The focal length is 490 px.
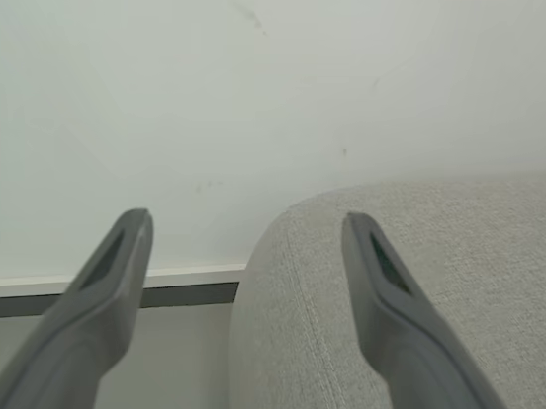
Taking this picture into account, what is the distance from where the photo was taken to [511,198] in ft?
1.145

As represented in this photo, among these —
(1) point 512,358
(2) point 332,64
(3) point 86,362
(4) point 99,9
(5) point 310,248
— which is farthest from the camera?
(2) point 332,64

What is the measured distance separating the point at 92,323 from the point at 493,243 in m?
0.281

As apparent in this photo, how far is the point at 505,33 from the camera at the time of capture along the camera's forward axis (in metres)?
0.584

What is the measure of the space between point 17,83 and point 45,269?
26.9 cm

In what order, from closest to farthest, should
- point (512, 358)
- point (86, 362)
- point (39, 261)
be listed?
point (86, 362), point (512, 358), point (39, 261)

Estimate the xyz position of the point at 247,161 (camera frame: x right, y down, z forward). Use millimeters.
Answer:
(-36, -56, 625)

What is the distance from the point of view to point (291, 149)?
2.052 ft

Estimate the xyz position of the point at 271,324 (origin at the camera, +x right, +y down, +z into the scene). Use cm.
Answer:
(-0.2, 7.9, 31.9)

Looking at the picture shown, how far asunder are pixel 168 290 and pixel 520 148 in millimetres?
543

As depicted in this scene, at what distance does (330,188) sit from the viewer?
666mm

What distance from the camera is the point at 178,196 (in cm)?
63.6

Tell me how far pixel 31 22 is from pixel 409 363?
55.3 cm

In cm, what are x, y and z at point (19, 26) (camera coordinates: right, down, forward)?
(-27.4, -19.2, 49.7)

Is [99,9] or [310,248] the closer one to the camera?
[310,248]

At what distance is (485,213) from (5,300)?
64.9 centimetres

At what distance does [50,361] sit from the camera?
2.77 inches

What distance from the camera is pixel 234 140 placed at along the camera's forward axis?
60.7cm

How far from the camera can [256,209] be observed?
0.668 meters

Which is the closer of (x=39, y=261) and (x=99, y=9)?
(x=99, y=9)

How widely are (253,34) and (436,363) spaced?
0.519m

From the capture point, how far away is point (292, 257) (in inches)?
13.53

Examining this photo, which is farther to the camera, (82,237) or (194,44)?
(82,237)
